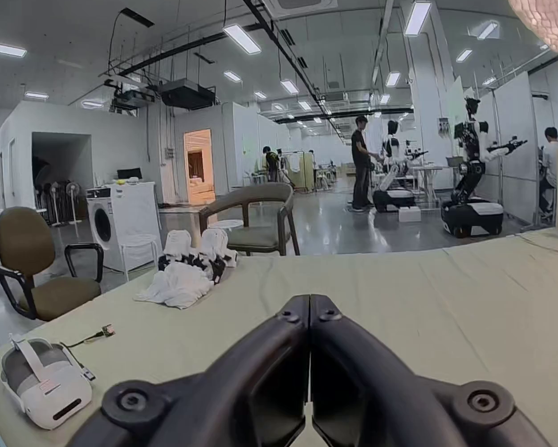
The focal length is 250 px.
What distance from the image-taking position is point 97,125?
5658mm

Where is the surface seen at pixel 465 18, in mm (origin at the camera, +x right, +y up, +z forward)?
(4951, 5413, 3879)

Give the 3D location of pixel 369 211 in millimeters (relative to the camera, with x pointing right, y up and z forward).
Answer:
(1588, 190, 4256)

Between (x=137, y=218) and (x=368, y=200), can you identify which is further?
(x=368, y=200)

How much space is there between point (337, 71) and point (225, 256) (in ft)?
27.35

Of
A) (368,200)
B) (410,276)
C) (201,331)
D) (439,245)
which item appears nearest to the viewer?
(201,331)

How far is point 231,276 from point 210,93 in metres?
7.41

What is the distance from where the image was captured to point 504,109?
208.9 centimetres

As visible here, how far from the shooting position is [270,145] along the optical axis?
781.5cm

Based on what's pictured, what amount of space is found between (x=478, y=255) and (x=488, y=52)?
27.546 feet

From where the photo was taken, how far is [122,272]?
225.8 cm

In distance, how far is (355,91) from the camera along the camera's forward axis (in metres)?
7.43

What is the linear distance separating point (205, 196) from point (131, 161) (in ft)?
8.59

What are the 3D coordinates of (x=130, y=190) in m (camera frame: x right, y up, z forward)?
(-1.510, 0.278, 2.276)

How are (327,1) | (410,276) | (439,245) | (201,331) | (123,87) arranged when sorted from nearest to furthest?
(201,331) → (410,276) → (439,245) → (327,1) → (123,87)

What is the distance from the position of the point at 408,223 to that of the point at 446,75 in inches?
170.13

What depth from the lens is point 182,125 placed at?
7337mm

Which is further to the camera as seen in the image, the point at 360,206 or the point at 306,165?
the point at 306,165

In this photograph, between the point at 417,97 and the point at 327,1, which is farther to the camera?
the point at 417,97

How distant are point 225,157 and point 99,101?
4.64 metres

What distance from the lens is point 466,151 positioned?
219.5cm

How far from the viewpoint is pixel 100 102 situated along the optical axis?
239.86 inches

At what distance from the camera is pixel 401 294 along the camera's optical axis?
65.8 cm
